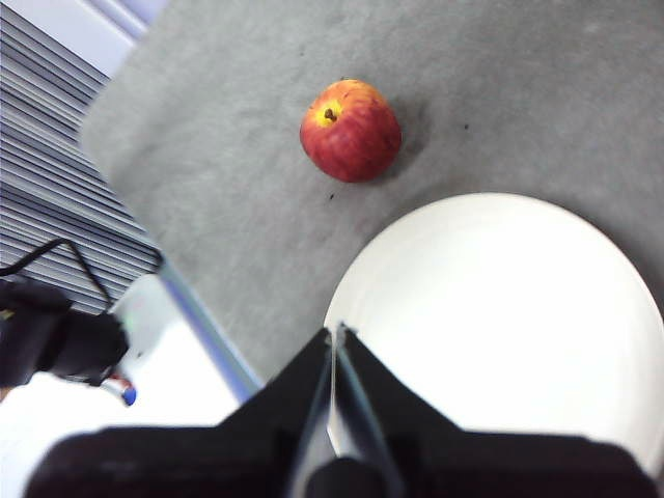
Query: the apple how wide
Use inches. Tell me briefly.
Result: Around 2.9 inches, I'd say.
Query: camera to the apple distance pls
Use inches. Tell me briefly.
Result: Around 13.0 inches.
